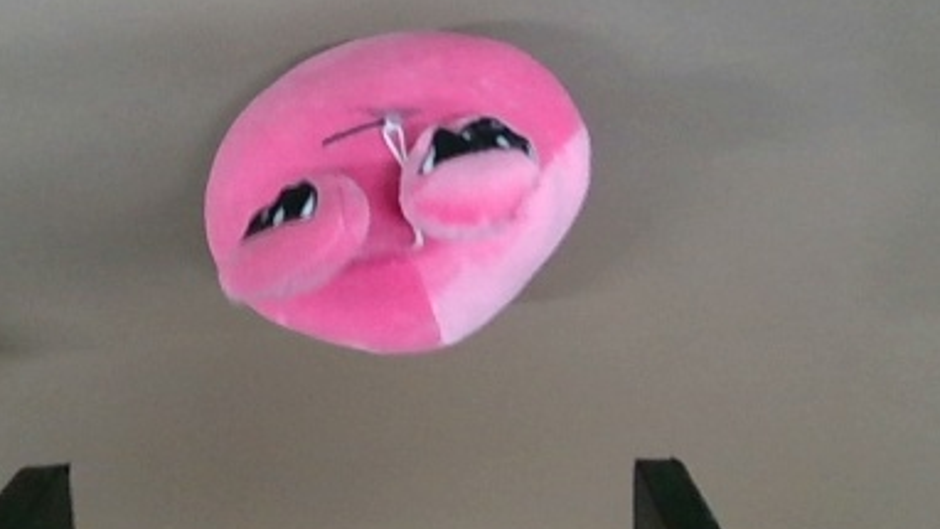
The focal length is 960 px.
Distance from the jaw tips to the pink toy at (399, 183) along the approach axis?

~0.212 m.

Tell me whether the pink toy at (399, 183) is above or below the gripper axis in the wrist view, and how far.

0.015 m up.

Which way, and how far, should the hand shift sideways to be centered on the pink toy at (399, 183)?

0.005 m right.

